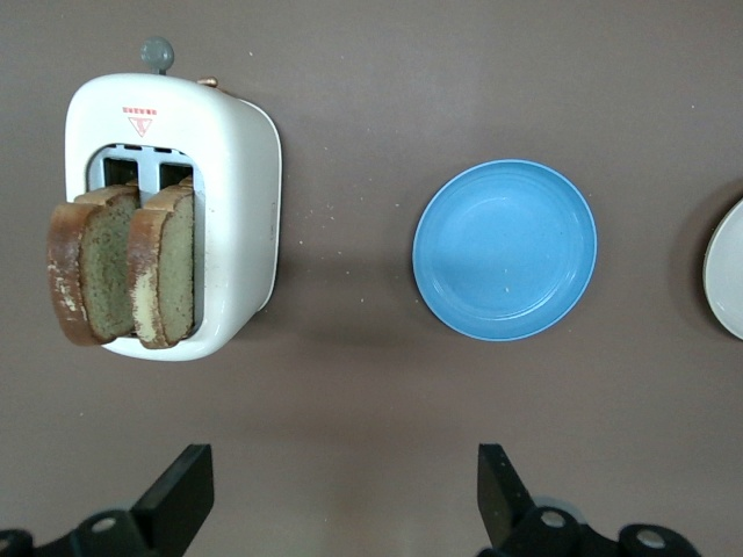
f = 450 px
Q: Which side border of the image, right or left, has more space between it and the blue plate at <504, 246>?
A: left
Q: If the robot turned its wrist camera as little as possible so that the blue plate at <504, 246> just slipped out of view, would it turn right or left?
A: left
